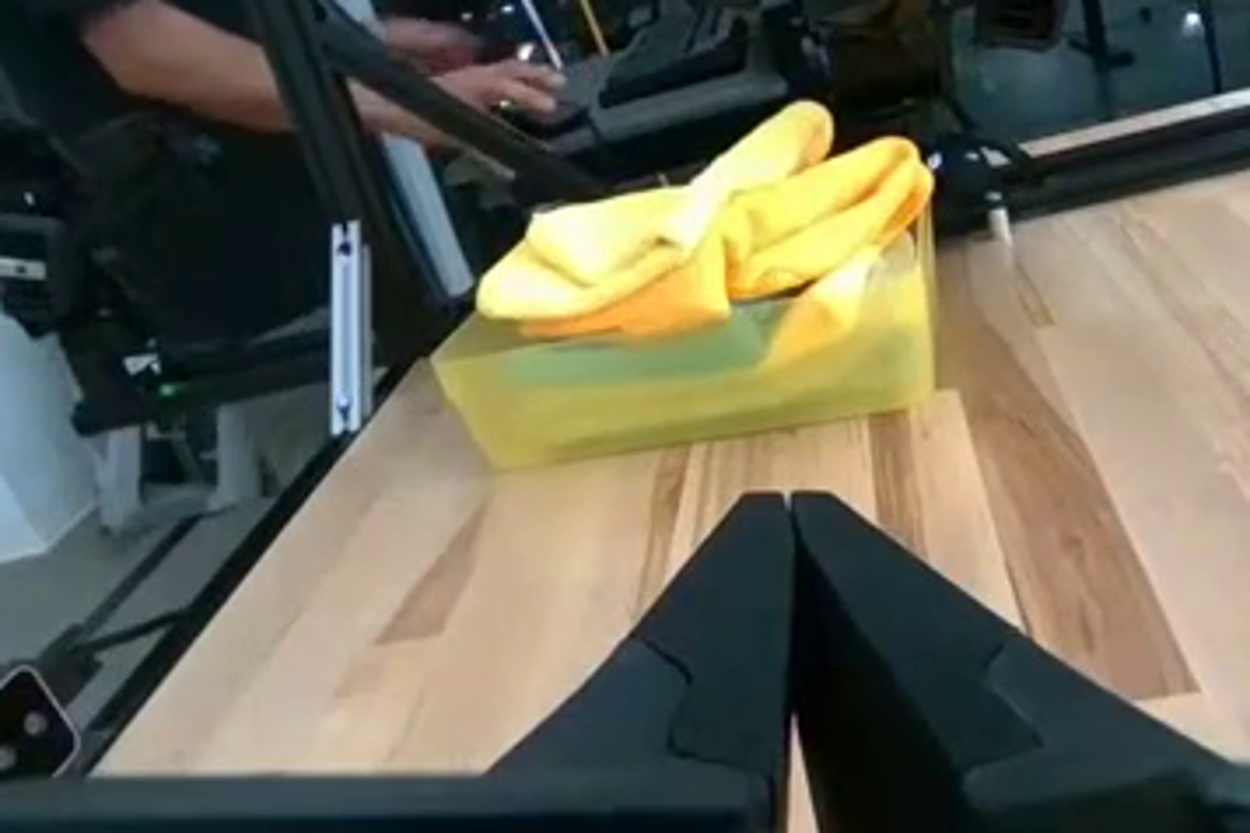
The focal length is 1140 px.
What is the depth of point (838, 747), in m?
0.08
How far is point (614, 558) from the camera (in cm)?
48.4
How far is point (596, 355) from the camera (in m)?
0.55
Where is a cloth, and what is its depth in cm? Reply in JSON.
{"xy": [635, 267], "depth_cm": 53.4}
